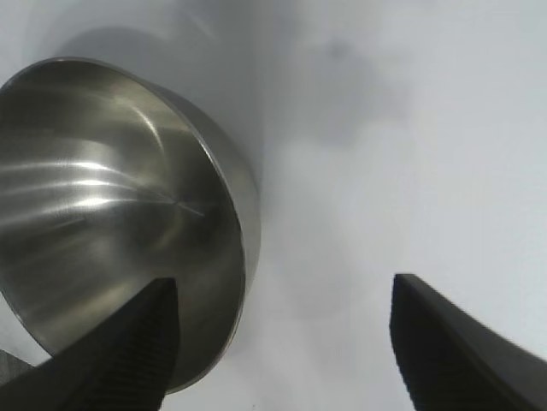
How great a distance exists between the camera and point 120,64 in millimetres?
324

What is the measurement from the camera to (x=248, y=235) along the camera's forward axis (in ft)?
0.745

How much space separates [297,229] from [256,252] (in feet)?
0.165

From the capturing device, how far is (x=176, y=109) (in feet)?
0.719

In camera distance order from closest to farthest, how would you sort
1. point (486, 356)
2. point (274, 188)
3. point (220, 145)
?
point (486, 356), point (220, 145), point (274, 188)

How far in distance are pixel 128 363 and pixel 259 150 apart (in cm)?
22.4

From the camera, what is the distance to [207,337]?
27.9cm

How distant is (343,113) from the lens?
0.277 m

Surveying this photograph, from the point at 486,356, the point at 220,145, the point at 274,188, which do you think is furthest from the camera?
the point at 274,188

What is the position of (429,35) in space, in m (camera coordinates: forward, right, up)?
(0.254, 0.088, 0.092)

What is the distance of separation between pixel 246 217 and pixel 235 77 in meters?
0.113

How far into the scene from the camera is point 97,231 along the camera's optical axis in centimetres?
34.2

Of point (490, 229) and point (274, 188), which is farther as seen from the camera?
point (274, 188)

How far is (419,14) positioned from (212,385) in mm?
302

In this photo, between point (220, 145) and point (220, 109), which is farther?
point (220, 109)

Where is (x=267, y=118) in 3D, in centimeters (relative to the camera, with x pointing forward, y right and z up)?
(29.4, -0.5, 5.2)

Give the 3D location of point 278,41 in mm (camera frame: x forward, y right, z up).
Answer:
(283, 1, 99)

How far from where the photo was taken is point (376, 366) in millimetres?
299

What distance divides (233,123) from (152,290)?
209 mm

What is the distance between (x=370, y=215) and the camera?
0.928ft

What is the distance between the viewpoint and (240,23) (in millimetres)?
289

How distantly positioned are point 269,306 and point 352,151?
0.416 ft

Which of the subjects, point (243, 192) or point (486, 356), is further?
point (243, 192)
